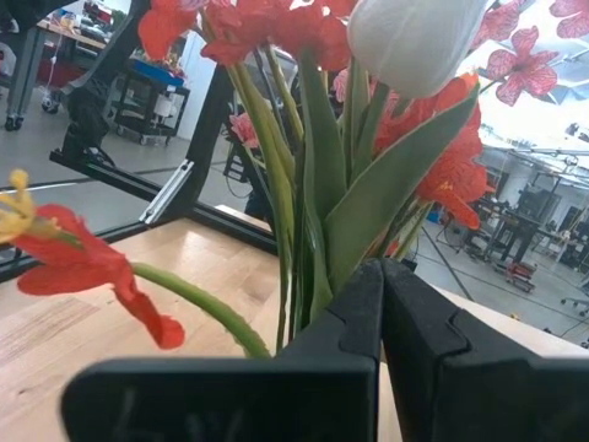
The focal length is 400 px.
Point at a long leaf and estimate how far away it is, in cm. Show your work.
Location: (358, 220)
Edges: (372, 163), (410, 193)
Apparent span = sqrt((410 - 372)^2 + (193 - 163)^2) = 48 px
Actual span: about 1.4 cm
Distance from the camera = focal length * actual span / apparent span = 400 * 1.4 / 48 = 11.7 cm
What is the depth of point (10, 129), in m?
3.160
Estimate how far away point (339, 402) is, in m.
0.033
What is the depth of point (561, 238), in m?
4.387
